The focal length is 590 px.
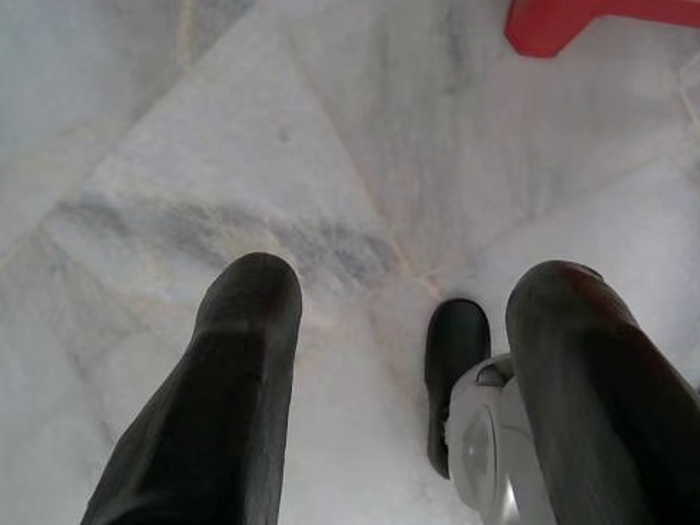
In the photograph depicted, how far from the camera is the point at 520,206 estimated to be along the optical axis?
665 millimetres

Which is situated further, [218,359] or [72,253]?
[72,253]

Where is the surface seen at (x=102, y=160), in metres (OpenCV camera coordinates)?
(-0.290, -0.119, 0.692)

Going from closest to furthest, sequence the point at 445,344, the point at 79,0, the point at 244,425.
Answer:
the point at 244,425
the point at 445,344
the point at 79,0

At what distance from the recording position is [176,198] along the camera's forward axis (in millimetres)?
685

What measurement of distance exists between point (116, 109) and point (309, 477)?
1.584 ft

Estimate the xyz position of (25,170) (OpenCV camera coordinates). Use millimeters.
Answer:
(-383, -108, 697)

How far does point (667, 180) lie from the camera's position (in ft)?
2.178

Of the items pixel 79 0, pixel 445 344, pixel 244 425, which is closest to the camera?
pixel 244 425

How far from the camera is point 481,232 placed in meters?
0.666

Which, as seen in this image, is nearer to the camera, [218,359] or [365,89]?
[218,359]

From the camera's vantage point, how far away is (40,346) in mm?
692

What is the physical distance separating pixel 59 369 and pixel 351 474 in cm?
36.3

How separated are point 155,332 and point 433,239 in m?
0.340

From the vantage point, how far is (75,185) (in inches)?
27.28

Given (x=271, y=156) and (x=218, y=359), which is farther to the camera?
(x=271, y=156)

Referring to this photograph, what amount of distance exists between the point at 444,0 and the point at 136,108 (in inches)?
14.91

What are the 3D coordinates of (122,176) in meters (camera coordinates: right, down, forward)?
(-0.266, -0.100, 0.690)

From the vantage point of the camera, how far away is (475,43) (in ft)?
2.208

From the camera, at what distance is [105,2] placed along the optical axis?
69.7 cm

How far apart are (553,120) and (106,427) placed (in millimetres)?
629

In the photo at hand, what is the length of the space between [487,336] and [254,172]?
324 millimetres

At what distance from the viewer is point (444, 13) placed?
676mm
